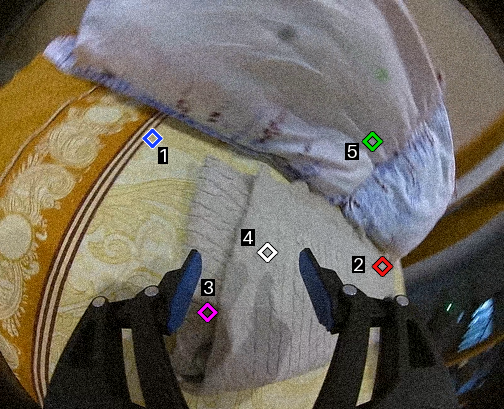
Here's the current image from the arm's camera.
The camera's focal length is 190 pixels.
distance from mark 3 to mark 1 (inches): 7
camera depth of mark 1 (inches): 7
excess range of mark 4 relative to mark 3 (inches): 3
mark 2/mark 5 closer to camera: mark 5
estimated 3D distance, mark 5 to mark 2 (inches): 13
